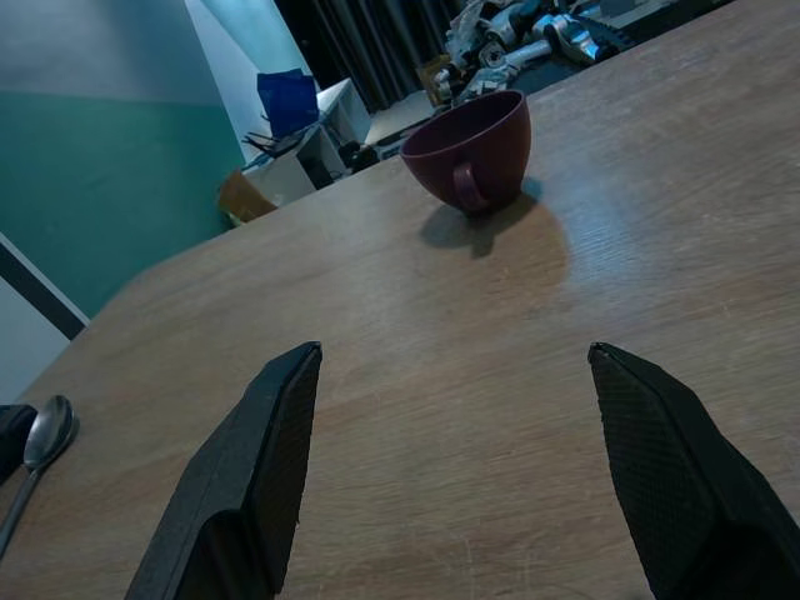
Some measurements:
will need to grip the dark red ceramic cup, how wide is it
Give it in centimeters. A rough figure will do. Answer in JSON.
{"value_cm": 8}

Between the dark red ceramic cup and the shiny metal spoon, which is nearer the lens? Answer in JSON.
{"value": "dark red ceramic cup"}

